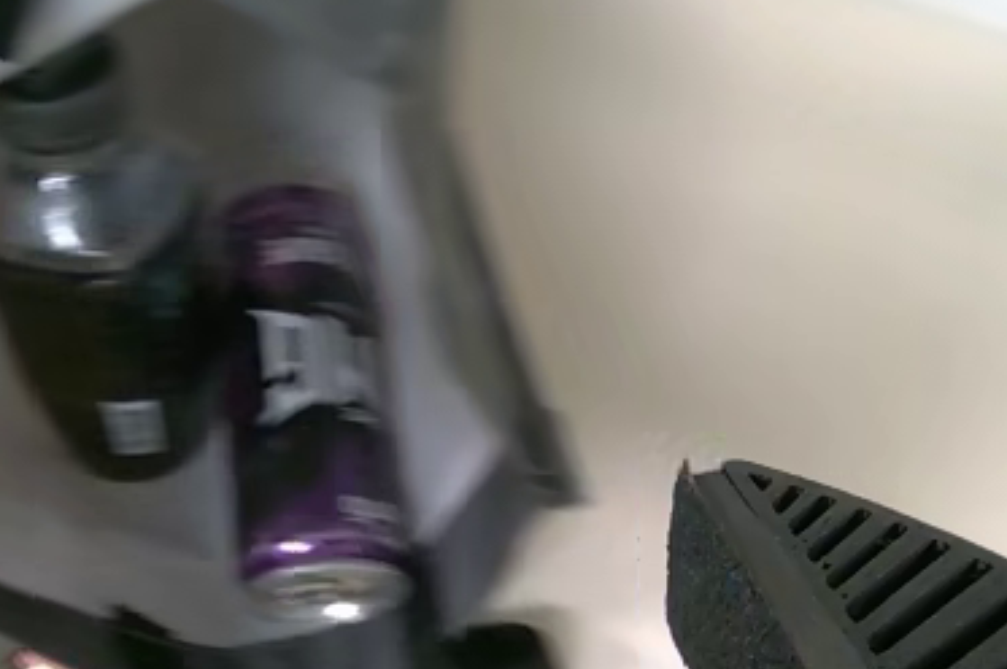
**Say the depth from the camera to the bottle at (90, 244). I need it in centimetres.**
31.3 centimetres

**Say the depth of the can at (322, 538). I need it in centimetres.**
32.0 centimetres

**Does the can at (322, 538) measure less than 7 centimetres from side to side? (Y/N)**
Y

